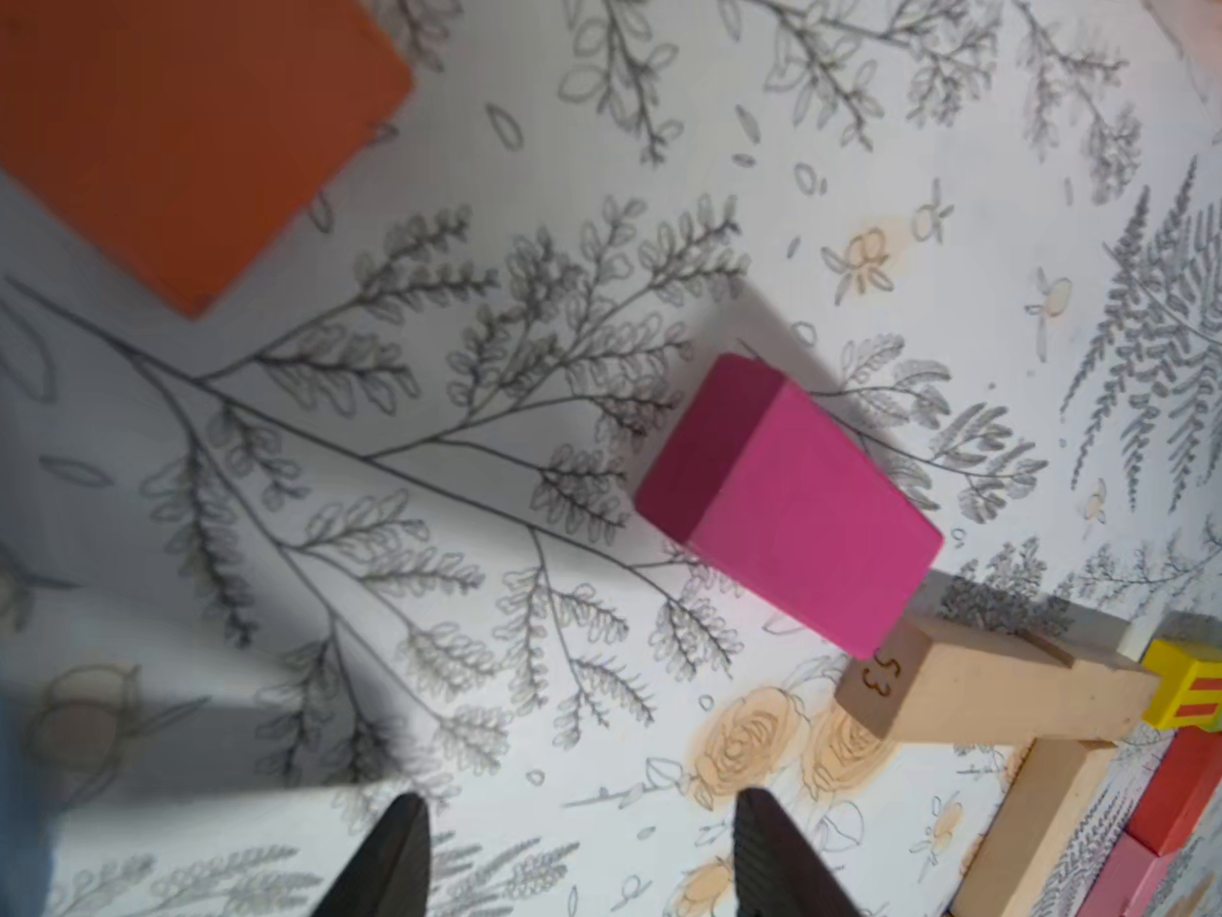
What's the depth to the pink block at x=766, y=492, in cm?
Looks like 9.8 centimeters.

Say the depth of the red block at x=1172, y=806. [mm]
Depth: 295 millimeters.

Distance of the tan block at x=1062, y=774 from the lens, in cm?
21.2 centimeters.

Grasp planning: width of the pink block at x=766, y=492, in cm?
The pink block at x=766, y=492: about 2.7 centimeters.

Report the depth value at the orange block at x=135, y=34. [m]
I'd say 0.051 meters.

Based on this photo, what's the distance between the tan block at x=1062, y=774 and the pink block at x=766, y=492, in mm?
About 196 millimeters.

